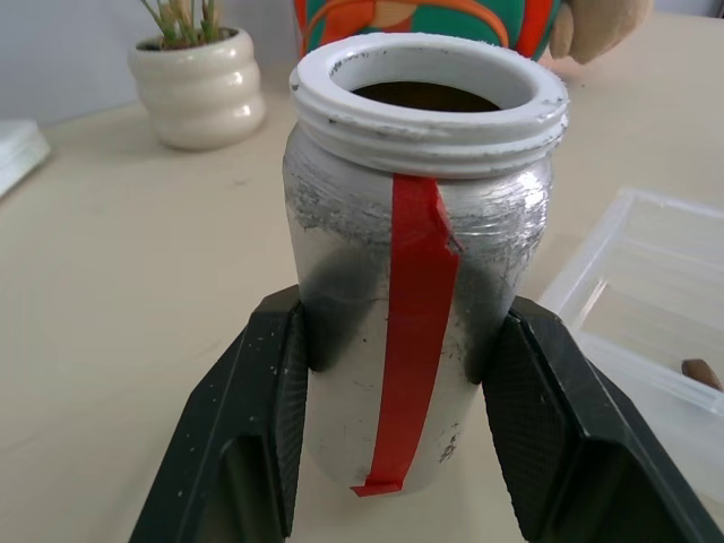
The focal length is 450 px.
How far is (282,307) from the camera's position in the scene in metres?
0.082

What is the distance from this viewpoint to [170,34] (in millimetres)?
360

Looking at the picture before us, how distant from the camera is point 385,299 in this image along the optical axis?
0.224 feet

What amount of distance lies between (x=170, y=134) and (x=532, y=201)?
361 millimetres

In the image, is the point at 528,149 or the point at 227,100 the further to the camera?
the point at 227,100

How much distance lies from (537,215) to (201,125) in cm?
35.4

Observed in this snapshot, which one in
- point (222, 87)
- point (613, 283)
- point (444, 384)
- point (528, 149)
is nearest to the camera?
point (528, 149)

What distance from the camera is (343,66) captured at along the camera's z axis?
0.074m

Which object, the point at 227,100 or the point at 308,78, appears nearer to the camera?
the point at 308,78

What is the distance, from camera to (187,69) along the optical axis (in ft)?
1.112

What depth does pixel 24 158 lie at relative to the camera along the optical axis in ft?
1.159

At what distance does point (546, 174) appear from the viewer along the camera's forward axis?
68 mm

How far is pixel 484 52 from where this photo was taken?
76 millimetres

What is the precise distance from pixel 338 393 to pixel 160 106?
1.122 ft

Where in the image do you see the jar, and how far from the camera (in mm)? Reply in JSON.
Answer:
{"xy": [422, 259], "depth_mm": 64}

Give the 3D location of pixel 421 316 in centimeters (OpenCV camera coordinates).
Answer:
(0.9, 0.7, 6.9)

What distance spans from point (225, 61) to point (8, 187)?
19.1 centimetres

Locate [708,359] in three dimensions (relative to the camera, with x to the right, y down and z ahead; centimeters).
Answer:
(13.1, 3.4, 16.7)
